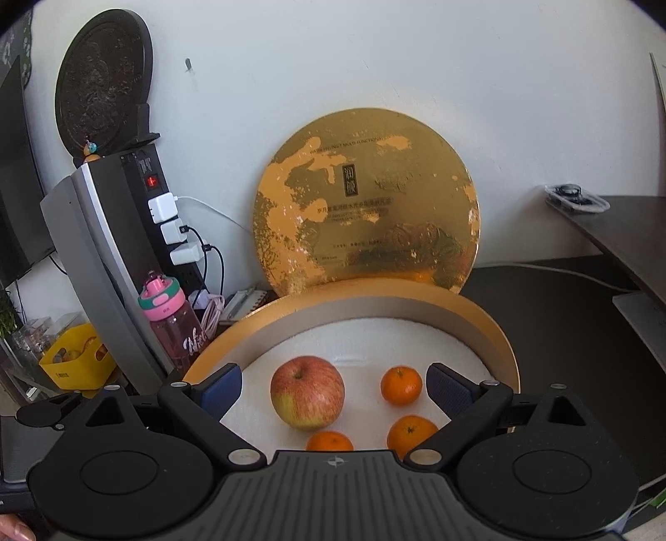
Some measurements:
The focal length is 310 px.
**Question:** What's the camera's distance to point column 495, row 219? Give it in cm.
**Answer:** 49.7 centimetres

**Question:** What's the camera depth reading for point column 316, row 272? Give it in cm.
**Answer:** 48.4 centimetres

**Question:** how far between point column 359, row 51 and point column 316, row 272
Give it in cm.
**Answer:** 37.9 centimetres

**Question:** how far is it point column 495, row 219 to point column 139, row 205
Give it in cm.
**Answer:** 66.5 centimetres

**Question:** Estimate how far point column 320, row 223 lies from point column 523, row 322 in the physical scene. Give it in cm.
**Answer:** 33.9 centimetres

**Question:** What's the depth of point column 523, row 322 in this frame? Give it in cm.
**Answer:** 38.9 centimetres

**Question:** What's the distance from my viewpoint to point column 359, row 51? Give it in cm.
**Answer:** 39.0 centimetres

**Question:** Which has the larger depth value, point column 139, row 205 or point column 81, row 214?
**Answer:** point column 139, row 205

